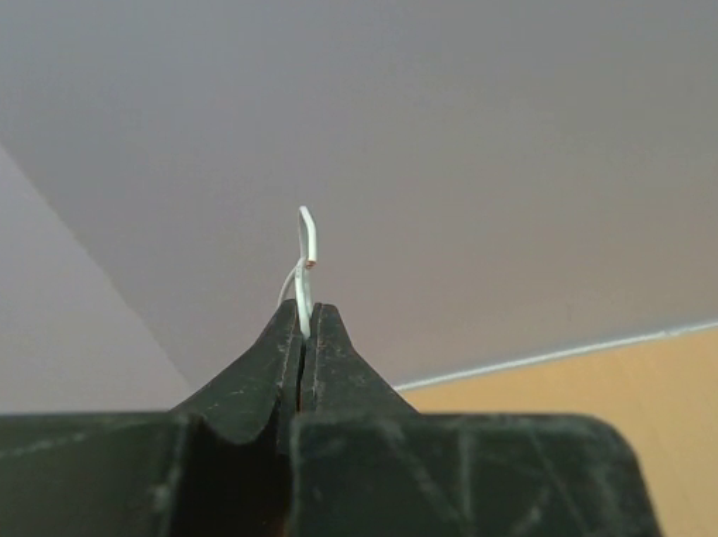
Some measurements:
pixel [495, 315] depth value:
69.6 cm
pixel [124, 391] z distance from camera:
63.1 cm
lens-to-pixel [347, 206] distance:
59.0 cm
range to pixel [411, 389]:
76.6 cm
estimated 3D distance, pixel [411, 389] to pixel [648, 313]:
31.4 cm
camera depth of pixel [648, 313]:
69.7 cm
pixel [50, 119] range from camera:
51.6 cm
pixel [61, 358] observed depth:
54.7 cm
